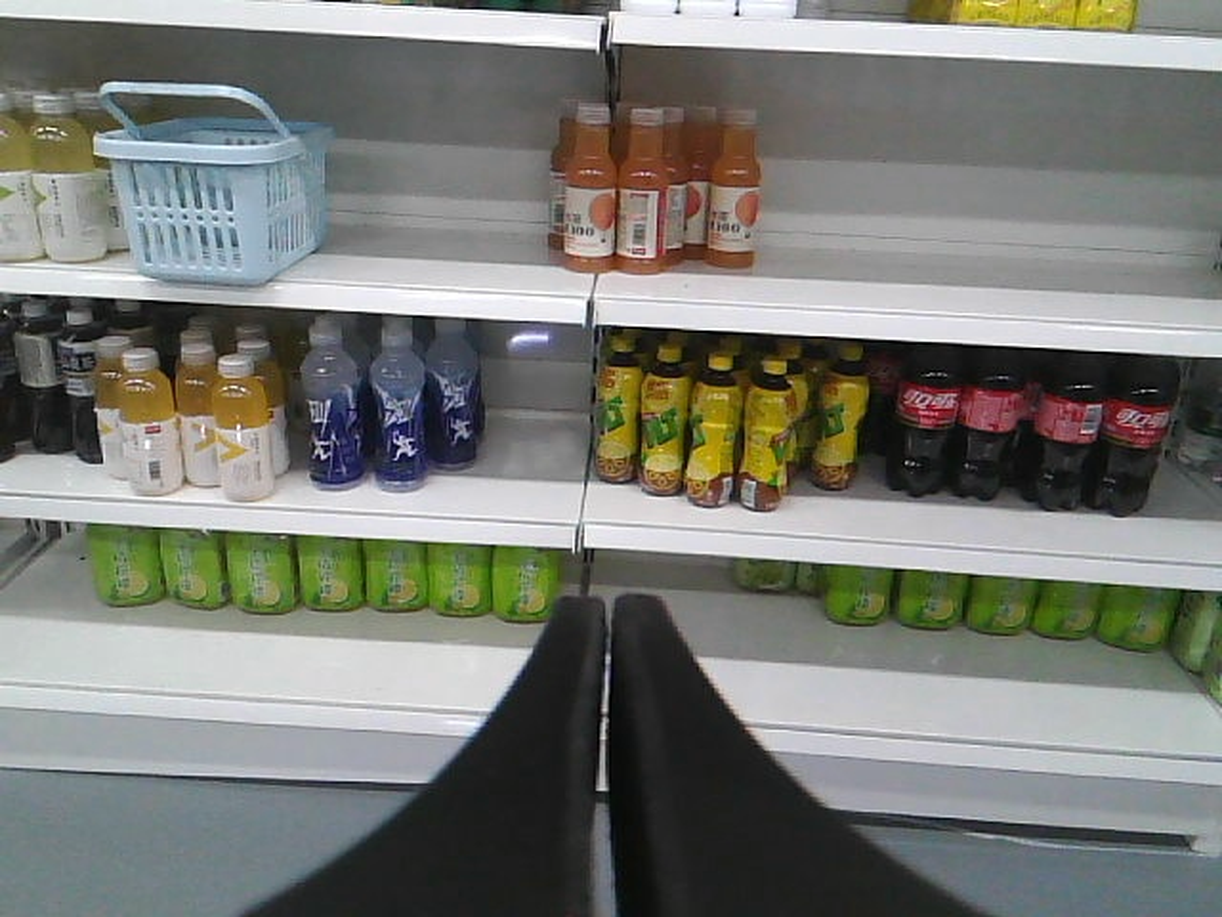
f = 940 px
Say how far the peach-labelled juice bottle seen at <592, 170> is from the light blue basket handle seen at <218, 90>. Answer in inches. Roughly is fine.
That's roughly 16 inches.
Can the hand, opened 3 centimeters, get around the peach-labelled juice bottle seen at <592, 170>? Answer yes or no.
No.
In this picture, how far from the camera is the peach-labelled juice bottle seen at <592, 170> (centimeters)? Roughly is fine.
115 centimeters or so.
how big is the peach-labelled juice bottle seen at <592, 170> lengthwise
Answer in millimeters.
around 199 millimeters
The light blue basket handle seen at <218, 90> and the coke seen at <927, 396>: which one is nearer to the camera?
The light blue basket handle is nearer.
